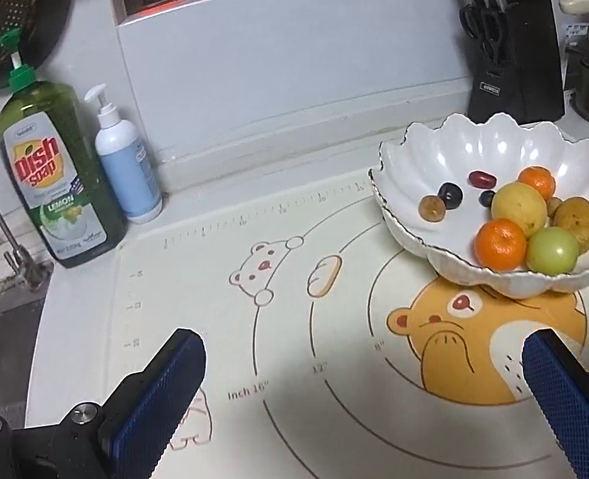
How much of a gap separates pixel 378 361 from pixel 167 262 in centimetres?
26.0

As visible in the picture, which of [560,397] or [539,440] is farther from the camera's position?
[539,440]

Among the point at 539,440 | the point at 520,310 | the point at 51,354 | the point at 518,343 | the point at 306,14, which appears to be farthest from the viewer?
the point at 306,14

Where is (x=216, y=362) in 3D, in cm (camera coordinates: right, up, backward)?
(-6.7, -10.2, -31.0)

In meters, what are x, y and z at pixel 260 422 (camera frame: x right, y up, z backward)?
(-0.029, -0.133, -0.261)

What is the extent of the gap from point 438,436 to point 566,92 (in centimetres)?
69.4

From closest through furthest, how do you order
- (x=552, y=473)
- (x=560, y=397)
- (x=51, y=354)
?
(x=560, y=397)
(x=552, y=473)
(x=51, y=354)

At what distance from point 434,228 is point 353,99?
0.27m

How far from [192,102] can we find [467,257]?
396mm

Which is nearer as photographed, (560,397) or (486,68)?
(560,397)

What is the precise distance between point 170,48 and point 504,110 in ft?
1.58

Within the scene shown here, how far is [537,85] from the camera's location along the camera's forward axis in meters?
0.47

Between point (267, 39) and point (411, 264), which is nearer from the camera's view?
point (411, 264)

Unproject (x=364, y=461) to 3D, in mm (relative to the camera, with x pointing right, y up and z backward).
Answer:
(40, -148, -224)

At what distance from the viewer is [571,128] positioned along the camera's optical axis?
0.52 m

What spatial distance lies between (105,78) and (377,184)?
37.5cm

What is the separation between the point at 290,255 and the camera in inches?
15.59

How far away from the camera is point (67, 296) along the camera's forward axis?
41.0cm

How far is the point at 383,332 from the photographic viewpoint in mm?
303

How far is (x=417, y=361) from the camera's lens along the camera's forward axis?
0.27 meters

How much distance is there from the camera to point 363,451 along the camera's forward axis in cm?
22.9

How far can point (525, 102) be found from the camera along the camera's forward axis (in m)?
0.49

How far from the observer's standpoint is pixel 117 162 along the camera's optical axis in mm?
433
